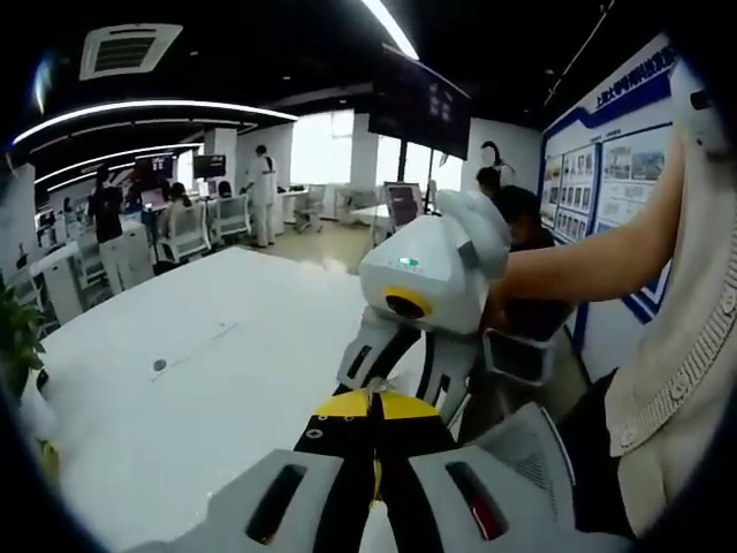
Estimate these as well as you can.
Measured from the camera, the farther of the surface at [403, 165] and the surface at [203, 346] is the surface at [403, 165].
The surface at [350, 234] lies at roughly 451.4 cm from the camera.
The surface at [213, 354] sits 45.0 cm from the camera.
Out of the surface at [223, 122] and the surface at [504, 398], the one further from the camera is the surface at [223, 122].
The distance from the surface at [213, 354] to the surface at [350, 234] is 417.8 cm.
